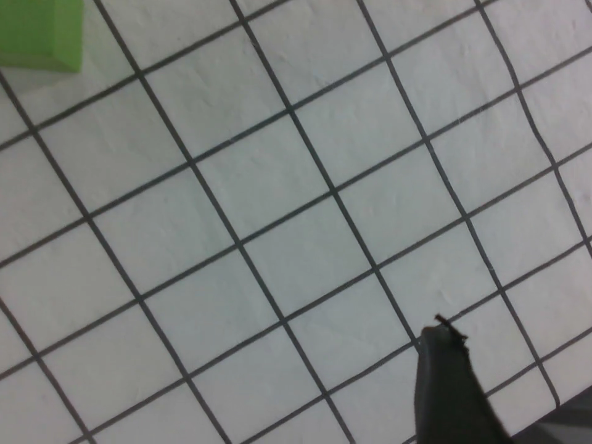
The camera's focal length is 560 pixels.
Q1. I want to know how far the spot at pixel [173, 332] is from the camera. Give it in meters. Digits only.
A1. 0.240

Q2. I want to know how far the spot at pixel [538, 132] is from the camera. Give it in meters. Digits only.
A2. 0.253

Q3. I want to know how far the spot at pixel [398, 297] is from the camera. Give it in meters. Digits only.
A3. 0.249

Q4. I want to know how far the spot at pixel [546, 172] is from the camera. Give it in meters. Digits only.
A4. 0.255

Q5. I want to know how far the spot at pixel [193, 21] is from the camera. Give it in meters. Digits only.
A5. 0.233

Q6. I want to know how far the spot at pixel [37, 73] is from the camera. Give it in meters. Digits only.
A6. 0.226

